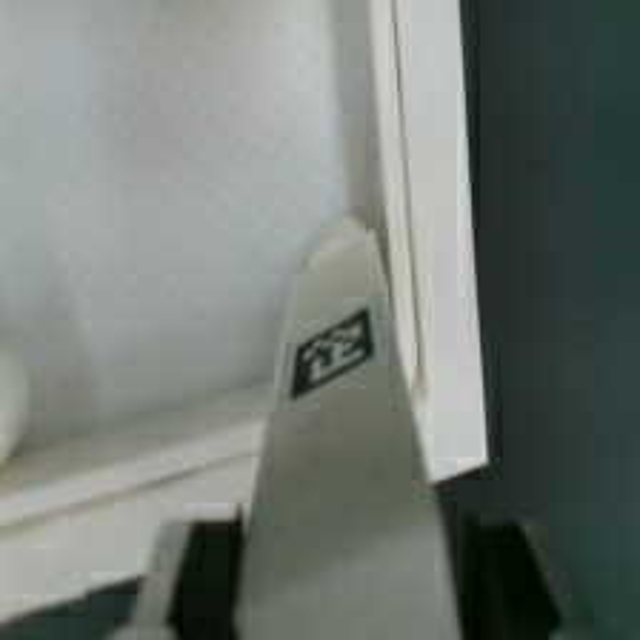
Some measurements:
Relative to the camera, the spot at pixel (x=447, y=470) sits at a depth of 17.8 centimeters.
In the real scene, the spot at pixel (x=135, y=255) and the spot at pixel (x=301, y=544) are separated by 14.7 centimeters, point to point.
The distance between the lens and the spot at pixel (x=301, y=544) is 7.5 centimeters.
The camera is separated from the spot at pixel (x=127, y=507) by 18.5 centimeters.
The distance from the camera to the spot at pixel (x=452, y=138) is 15.7 centimeters.
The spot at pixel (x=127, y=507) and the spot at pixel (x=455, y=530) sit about 14.7 centimeters from each other.
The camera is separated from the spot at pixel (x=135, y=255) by 19.5 centimeters.
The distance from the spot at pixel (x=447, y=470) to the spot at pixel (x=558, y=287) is 6.8 centimeters.
